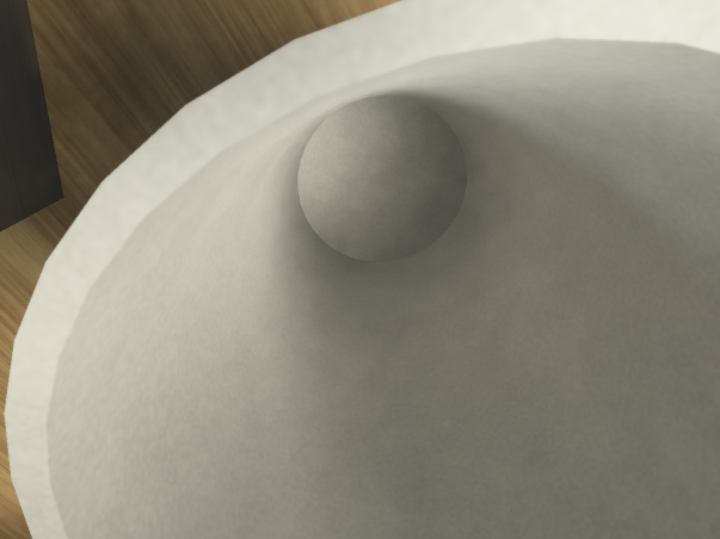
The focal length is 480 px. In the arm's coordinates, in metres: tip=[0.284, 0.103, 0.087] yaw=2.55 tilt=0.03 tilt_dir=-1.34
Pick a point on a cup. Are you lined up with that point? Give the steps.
Cup: pixel (400, 298)
Going straight down, the gripper lands at: (327, 334)
Error right in the image ≈ 0.020 m
Error up in the image ≈ 0.028 m
Image right, in the arm's axes = (cos(yaw), sin(yaw)) = (cos(2.55), sin(2.55)) = (-0.830, 0.558)
Image up, in the arm's axes = (-sin(yaw), cos(yaw)) = (-0.558, -0.830)
Move = error right × image right + error up × image up = 0.020 × (-0.830, 0.558) + 0.028 × (-0.558, -0.830) = (-0.032, -0.012) m
New position = tip + move = (0.284, 0.103) + (-0.032, -0.012) = (0.252, 0.091) m
Length of the move = √((-0.032)² + (-0.012)²) = 0.034 m
Lined up (within 0.02 m)? 0.034 ≥ 0.02, so no
